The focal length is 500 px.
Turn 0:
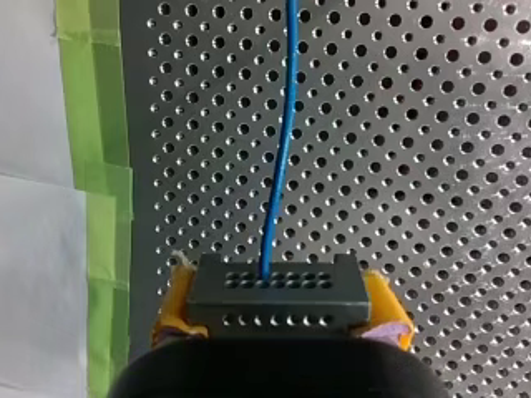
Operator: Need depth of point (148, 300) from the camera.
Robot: I'd estimate 44.5 cm.
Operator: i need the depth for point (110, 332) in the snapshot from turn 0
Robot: Point (110, 332) in the snapshot from turn 0 sits about 46.6 cm away.
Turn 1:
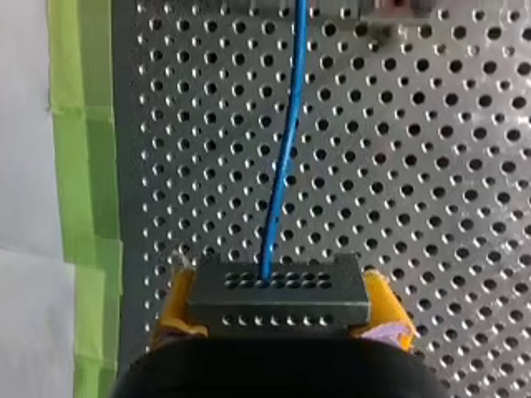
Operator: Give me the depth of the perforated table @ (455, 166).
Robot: The camera is 32.8 cm from the perforated table @ (455, 166).
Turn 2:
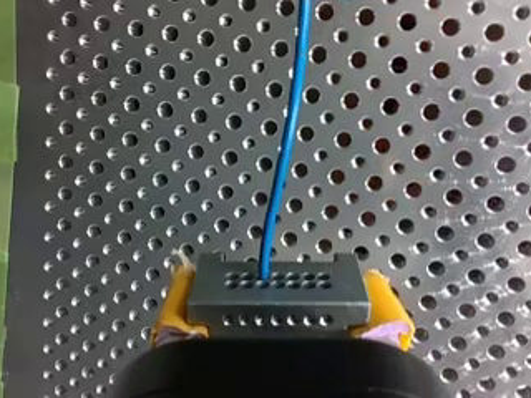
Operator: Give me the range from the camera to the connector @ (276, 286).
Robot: That's 11.5 cm.
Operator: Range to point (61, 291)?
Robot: It's about 32.3 cm away.
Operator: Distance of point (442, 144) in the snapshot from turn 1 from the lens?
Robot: Roughly 32.7 cm.
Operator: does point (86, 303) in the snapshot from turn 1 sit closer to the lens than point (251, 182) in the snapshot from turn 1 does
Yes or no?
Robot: No.
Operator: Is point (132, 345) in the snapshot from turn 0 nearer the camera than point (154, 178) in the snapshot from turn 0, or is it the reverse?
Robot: Should be point (154, 178) in the snapshot from turn 0.
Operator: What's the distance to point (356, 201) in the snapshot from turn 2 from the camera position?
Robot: I'd estimate 27.1 cm.
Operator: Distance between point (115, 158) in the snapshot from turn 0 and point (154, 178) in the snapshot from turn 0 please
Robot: Roughly 3.6 cm.
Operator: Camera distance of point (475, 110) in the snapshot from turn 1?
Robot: I'd estimate 31.8 cm.
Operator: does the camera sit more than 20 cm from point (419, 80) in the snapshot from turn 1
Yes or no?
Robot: Yes.
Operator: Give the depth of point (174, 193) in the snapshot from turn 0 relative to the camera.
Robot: I'd estimate 40.6 cm.
